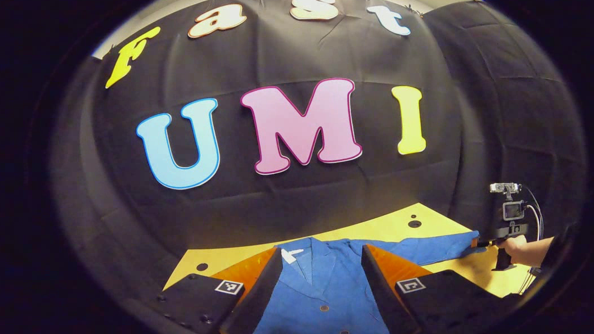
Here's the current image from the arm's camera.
Q: checking depth order, the blue buttoned jacket at (320, 297) or the yellow table at (387, 226) nearer the camera?
A: The blue buttoned jacket
Q: Camera distance of the point at (198, 73)?
A: About 46.9cm
Q: Depth estimate for the point at (303, 206), please.
A: About 61.8cm
Q: What's the z-distance of the point at (335, 213) from the camera?
A: About 63.0cm
Q: For this image, determine the depth of the point at (252, 73).
A: About 48.9cm
Q: Please tell me the depth of the point at (323, 141) as seen from the camera.
A: About 54.8cm
